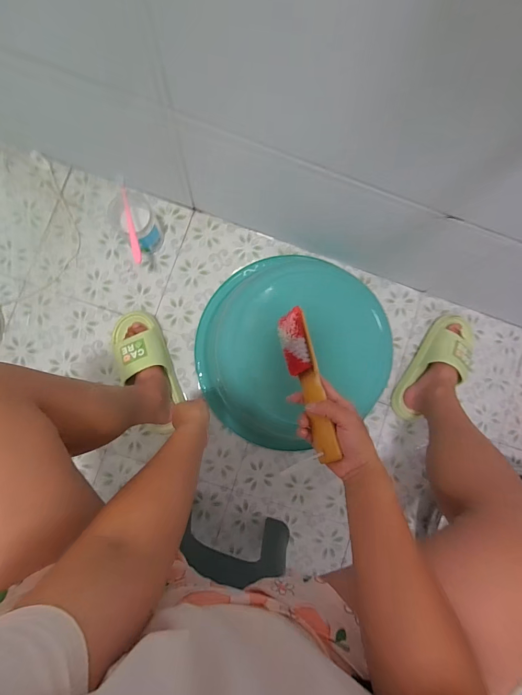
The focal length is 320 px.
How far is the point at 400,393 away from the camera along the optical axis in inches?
30.52

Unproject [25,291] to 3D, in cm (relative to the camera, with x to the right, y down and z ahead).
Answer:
(-53.6, -12.8, 72.9)

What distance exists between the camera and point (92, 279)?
2.445ft

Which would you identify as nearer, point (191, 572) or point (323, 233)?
point (191, 572)

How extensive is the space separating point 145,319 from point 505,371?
910mm

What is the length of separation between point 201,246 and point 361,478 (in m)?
0.62

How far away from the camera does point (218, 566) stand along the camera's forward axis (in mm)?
688

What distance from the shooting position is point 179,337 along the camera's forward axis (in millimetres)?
752

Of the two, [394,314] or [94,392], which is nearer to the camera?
[94,392]

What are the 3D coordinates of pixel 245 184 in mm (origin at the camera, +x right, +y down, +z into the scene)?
(-37, -389, 763)

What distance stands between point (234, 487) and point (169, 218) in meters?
0.66

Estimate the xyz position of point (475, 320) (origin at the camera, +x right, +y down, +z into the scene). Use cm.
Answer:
(55.6, -7.1, 83.2)

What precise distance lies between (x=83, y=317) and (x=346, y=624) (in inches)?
28.94

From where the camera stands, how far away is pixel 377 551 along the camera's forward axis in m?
0.33

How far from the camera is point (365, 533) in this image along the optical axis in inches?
13.62

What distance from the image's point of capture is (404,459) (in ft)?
2.55

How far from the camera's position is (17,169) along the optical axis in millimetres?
739

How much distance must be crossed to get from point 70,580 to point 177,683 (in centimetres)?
10.5

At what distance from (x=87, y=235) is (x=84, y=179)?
13.6 centimetres

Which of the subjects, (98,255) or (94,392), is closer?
(94,392)

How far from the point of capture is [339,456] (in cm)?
38.8
